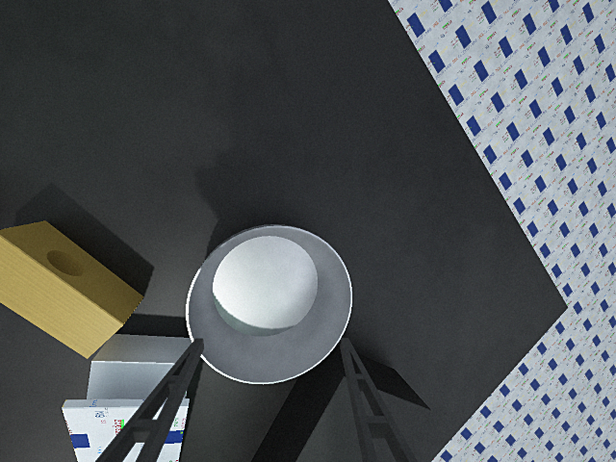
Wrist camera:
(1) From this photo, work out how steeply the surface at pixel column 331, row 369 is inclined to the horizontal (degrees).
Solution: 90
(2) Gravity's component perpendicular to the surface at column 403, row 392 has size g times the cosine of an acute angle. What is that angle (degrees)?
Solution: 90
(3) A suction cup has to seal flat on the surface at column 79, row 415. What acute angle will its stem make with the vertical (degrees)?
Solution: 26
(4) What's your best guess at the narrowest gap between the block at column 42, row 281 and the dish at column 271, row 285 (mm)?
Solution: 33
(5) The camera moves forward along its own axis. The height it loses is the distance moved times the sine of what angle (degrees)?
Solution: 72
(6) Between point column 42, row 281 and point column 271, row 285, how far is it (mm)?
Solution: 130
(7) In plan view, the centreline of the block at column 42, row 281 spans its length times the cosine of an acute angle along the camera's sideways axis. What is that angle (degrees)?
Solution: 48
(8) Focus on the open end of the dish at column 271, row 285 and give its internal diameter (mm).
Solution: 103
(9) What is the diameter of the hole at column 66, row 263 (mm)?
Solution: 20
